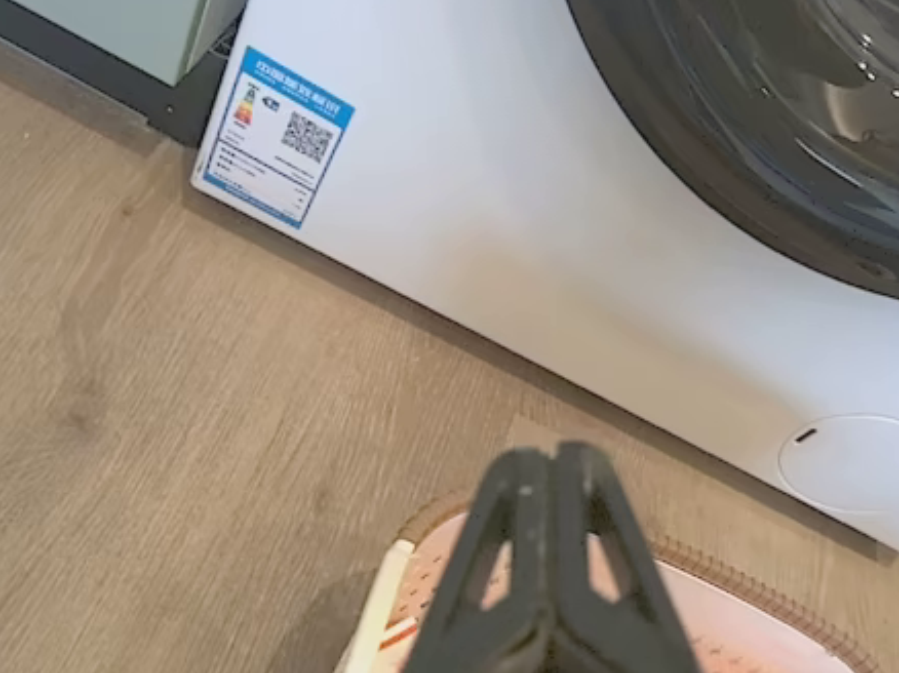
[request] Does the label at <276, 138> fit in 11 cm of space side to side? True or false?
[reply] True.
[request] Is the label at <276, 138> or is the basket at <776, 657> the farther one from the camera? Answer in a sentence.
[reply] I'd go with the label.
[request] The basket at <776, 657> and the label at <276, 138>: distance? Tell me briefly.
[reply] Best guess: 41.3 cm.
